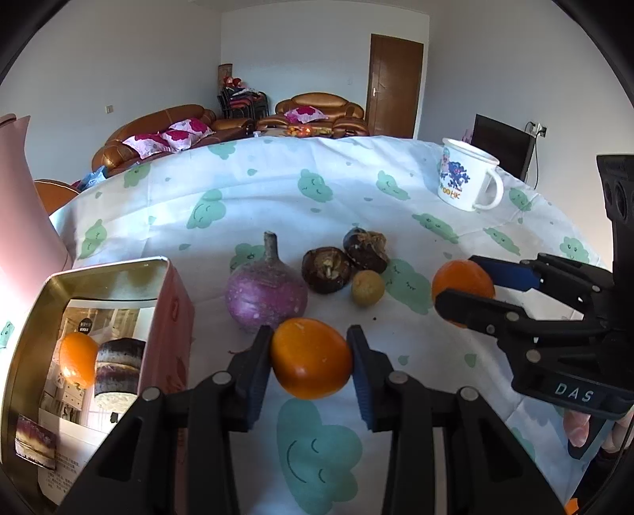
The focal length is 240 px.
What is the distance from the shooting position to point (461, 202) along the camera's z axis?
12.17 inches

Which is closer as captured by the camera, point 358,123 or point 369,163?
point 369,163

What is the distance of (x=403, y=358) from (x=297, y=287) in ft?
0.275

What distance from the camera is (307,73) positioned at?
2998 millimetres

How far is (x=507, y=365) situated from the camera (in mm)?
130

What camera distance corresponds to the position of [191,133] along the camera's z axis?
2.107 metres

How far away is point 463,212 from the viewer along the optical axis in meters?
0.312

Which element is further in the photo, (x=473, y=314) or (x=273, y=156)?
(x=273, y=156)

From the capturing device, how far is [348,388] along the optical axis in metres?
0.130

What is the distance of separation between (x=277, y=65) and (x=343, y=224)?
4359mm

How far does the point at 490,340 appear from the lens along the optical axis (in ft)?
0.488

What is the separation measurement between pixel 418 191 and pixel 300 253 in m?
0.250

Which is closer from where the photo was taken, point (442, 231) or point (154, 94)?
point (442, 231)

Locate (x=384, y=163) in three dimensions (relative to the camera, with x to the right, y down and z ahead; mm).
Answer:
(119, -173, 348)

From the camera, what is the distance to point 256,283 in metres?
0.132

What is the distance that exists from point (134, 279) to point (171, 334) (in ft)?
0.218

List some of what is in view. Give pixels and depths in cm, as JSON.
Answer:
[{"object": "small yellowish round fruit", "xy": [368, 288], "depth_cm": 16.7}, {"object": "smooth orange fruit", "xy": [311, 358], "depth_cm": 9.1}, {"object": "purple turnip", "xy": [266, 300], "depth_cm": 13.1}, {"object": "open pink tin", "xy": [170, 312], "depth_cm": 12.5}]

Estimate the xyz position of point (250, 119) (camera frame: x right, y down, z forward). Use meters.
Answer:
(-0.863, -2.170, 2.915)
